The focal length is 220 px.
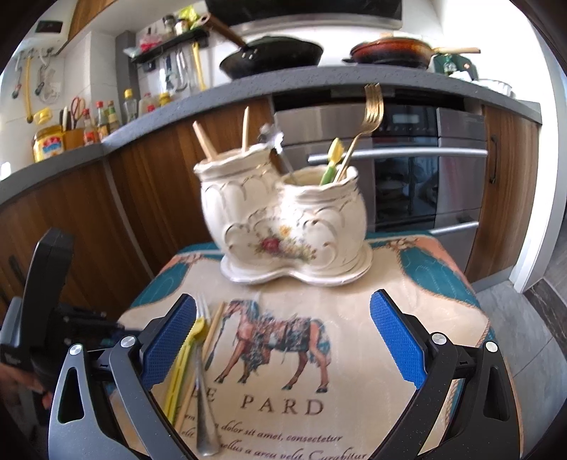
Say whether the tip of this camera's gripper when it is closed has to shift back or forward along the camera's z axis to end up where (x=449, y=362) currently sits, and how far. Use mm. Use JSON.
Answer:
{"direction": "back", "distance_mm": 81}

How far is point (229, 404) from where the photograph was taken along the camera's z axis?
129mm

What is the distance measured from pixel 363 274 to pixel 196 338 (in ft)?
0.611

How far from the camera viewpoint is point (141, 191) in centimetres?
48.0

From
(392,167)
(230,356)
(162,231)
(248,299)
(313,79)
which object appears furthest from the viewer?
(162,231)

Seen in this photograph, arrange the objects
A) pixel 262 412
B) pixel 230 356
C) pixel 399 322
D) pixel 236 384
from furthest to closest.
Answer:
pixel 230 356 → pixel 236 384 → pixel 262 412 → pixel 399 322

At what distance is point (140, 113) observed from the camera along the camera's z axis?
2.342 ft

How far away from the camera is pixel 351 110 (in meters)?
0.388

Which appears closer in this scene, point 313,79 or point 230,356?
point 230,356

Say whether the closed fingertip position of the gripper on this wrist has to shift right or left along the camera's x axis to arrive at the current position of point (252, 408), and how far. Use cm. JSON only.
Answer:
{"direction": "left", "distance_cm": 2.5}

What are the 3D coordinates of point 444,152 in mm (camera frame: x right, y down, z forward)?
(365, -184, 372)

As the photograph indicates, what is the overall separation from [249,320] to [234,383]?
2.88 inches

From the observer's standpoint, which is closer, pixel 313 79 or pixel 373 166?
pixel 313 79

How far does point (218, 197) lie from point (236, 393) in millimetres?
176

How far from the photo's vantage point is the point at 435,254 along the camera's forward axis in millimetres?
235

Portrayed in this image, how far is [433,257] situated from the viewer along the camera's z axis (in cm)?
22.9

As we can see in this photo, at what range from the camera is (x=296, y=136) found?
0.420m

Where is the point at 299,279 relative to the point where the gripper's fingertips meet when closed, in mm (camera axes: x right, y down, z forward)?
(16, 12, 101)

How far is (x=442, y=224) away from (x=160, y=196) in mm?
767

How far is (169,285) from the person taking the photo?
0.281 m

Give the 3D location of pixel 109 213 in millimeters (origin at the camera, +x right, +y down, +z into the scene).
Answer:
(-474, -54, 454)

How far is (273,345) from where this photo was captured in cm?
18.0

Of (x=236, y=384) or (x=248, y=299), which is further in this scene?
(x=248, y=299)

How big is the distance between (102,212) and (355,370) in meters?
0.629

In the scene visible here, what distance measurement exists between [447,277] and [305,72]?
411 mm

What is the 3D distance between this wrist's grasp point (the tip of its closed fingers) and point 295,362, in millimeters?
78

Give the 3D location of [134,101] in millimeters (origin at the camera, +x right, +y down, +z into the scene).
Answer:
(-628, -559, 629)
